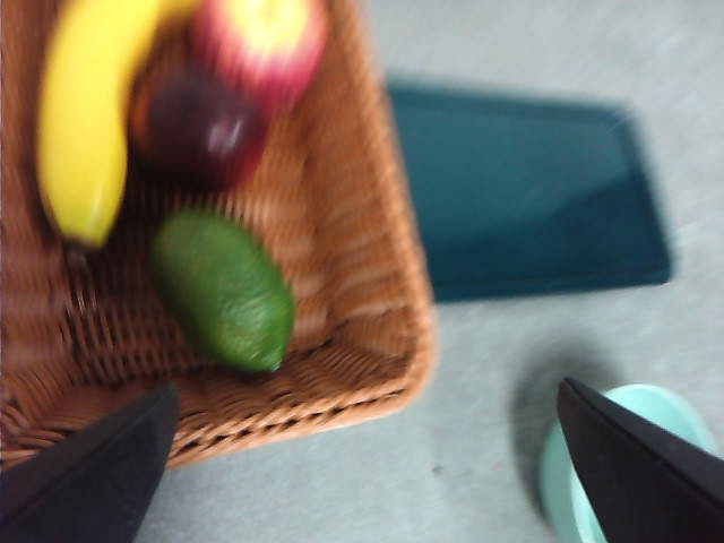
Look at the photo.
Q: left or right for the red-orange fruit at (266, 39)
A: left
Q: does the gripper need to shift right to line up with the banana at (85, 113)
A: no
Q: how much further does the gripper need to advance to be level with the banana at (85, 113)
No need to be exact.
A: 14 cm
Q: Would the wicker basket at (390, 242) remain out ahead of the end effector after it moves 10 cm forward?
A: yes
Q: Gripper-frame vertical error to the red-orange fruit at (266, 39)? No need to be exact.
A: 9 cm up
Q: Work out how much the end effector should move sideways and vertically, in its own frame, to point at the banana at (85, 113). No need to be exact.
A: 13 cm left; 6 cm up
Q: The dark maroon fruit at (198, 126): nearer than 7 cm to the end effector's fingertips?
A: no
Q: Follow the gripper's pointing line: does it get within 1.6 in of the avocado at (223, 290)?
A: no
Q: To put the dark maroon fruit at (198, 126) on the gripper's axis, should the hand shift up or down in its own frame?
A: up
